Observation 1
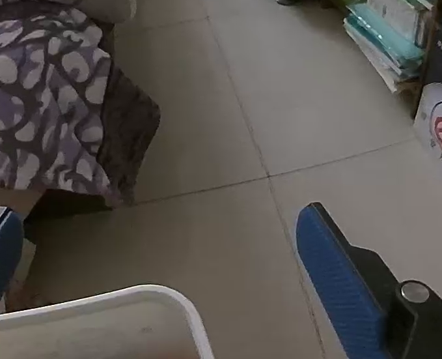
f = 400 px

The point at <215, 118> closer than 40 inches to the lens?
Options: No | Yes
Yes
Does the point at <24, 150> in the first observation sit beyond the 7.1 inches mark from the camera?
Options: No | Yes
Yes
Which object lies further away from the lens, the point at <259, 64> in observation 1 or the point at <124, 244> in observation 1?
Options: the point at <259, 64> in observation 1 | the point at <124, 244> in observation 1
the point at <259, 64> in observation 1
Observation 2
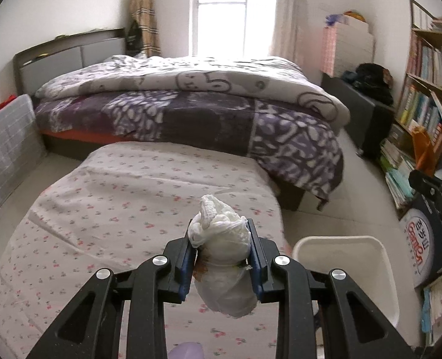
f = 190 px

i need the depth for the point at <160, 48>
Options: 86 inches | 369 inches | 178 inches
86 inches
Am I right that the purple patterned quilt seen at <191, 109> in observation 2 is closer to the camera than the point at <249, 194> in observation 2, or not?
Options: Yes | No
No
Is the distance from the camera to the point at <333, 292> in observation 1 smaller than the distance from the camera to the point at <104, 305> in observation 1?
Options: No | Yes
Yes
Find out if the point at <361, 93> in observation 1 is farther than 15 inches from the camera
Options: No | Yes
Yes
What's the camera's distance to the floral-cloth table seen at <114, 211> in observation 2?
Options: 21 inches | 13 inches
13 inches
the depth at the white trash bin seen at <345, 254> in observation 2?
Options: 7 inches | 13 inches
13 inches
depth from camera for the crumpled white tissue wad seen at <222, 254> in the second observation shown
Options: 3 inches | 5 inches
3 inches
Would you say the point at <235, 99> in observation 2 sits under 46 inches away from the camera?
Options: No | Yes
Yes
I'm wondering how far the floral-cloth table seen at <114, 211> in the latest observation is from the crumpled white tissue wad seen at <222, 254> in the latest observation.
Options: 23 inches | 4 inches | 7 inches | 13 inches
13 inches
